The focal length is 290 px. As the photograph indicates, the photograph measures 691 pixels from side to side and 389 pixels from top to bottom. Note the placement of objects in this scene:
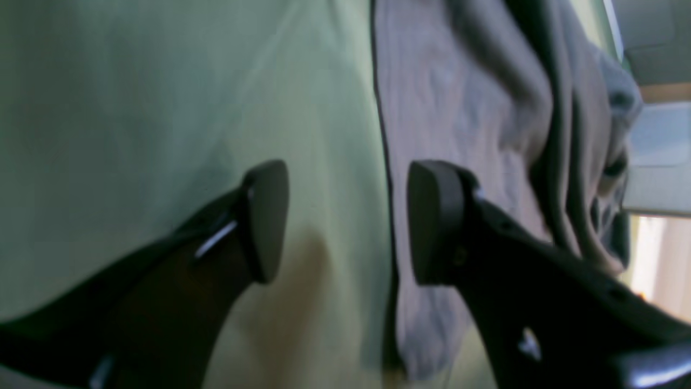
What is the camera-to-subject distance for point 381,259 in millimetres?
171

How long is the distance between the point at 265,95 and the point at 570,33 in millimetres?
304

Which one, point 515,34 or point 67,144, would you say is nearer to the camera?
point 67,144

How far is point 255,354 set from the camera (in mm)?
125

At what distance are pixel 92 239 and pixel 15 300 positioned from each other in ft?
0.077

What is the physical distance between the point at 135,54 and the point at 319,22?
78 millimetres

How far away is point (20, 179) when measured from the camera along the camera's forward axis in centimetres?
8.0

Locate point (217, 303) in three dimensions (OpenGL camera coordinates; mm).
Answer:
(-36, -28, -78)

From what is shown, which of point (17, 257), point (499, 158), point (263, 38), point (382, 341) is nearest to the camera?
point (17, 257)

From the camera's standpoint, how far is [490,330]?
0.079 meters

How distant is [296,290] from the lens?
0.137 metres

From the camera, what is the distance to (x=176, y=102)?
4.08 inches

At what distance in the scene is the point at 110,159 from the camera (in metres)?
0.093

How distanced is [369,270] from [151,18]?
145mm

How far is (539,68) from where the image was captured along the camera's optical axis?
25.7cm

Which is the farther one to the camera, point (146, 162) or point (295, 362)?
point (295, 362)

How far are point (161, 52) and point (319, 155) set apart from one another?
0.235 feet

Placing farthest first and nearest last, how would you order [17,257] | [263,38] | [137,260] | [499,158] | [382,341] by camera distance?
[499,158] > [382,341] > [263,38] > [17,257] > [137,260]

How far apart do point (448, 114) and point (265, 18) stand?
0.133 metres

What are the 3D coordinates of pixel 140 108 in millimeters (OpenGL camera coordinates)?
(-70, 30, -97)

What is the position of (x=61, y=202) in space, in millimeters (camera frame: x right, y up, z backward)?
(-86, -2, -86)

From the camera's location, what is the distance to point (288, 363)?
13.5 cm

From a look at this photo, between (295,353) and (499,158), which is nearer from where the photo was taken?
(295,353)
